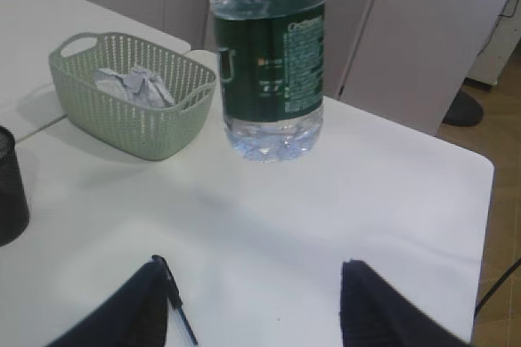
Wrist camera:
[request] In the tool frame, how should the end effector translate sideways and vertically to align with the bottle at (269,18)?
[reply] It's 0.3in to the right and 2.6in up in the gripper's frame.
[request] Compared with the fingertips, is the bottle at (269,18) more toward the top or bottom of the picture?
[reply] The bottle at (269,18) is closer to the top edge than the fingertips.
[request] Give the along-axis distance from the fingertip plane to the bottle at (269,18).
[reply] 6.2in along the approach axis.
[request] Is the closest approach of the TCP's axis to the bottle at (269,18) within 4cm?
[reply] no
